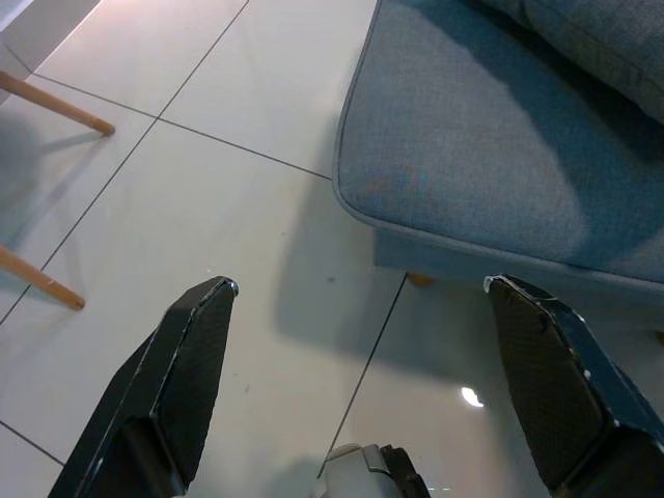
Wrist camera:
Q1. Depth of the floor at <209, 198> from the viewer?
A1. Approximately 0.785 metres.

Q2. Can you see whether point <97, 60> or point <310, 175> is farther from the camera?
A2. Looks like point <97, 60>.

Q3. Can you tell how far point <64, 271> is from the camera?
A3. That's 0.751 metres.

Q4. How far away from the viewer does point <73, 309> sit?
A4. The camera is 0.718 metres from point <73, 309>.

